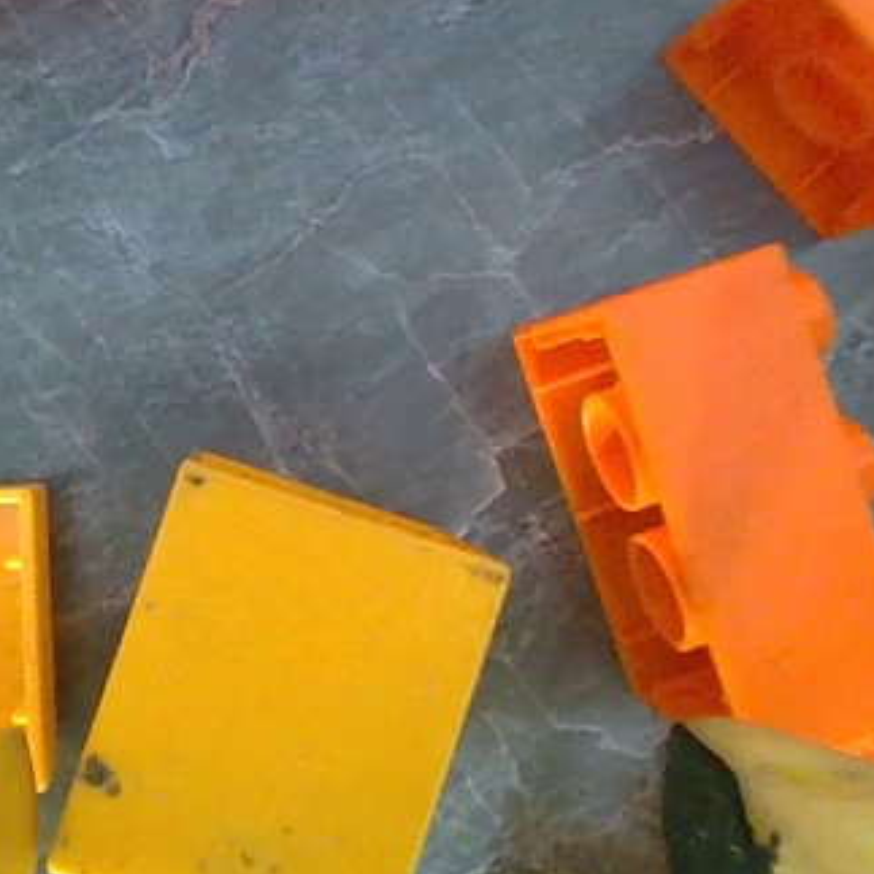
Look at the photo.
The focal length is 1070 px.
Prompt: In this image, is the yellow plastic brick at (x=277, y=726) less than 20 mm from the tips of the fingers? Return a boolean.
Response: True

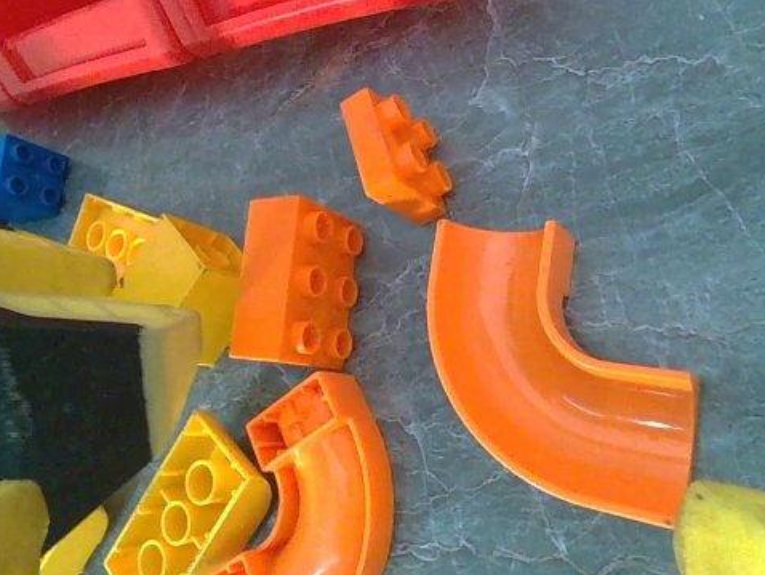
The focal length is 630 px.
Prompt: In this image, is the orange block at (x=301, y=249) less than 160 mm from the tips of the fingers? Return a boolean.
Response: True

